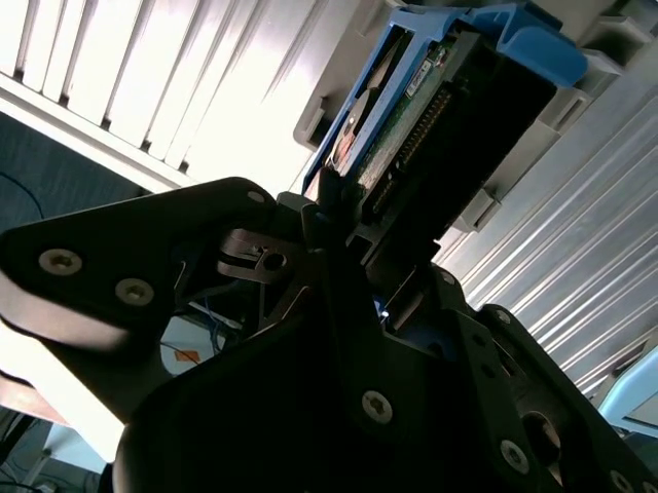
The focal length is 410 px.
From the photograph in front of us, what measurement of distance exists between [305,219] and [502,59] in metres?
0.066

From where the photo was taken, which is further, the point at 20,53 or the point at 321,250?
the point at 20,53

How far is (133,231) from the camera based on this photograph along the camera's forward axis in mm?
85

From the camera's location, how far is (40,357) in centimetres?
7.0

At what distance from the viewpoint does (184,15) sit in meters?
0.330

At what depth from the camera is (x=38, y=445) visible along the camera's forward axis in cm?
178.8

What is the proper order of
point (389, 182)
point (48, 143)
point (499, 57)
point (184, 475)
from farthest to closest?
1. point (48, 143)
2. point (389, 182)
3. point (499, 57)
4. point (184, 475)

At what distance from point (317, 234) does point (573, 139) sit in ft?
1.173

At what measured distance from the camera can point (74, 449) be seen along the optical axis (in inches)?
69.79

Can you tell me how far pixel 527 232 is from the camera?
0.421m

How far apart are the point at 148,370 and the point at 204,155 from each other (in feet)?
1.140

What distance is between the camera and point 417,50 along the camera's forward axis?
14.1cm

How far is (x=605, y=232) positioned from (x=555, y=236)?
0.164 ft

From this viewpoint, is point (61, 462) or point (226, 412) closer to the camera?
point (226, 412)

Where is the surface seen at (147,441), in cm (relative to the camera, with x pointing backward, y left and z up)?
(-5.4, 2.4, -2.7)

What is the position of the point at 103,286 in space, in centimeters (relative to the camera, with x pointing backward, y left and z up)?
(-7.1, 4.0, -0.7)

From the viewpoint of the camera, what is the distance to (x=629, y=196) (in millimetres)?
397
